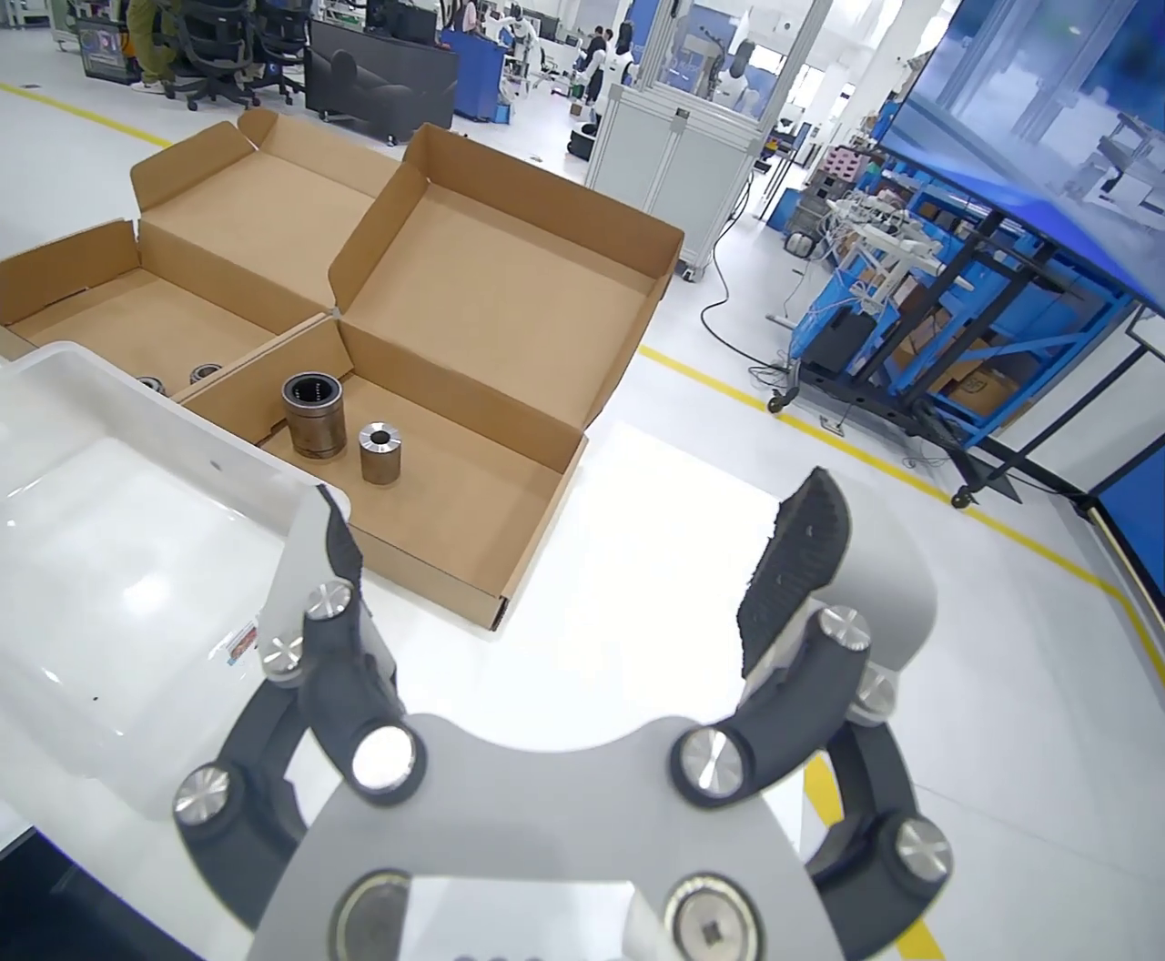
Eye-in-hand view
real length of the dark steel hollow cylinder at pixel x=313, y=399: 8.2cm
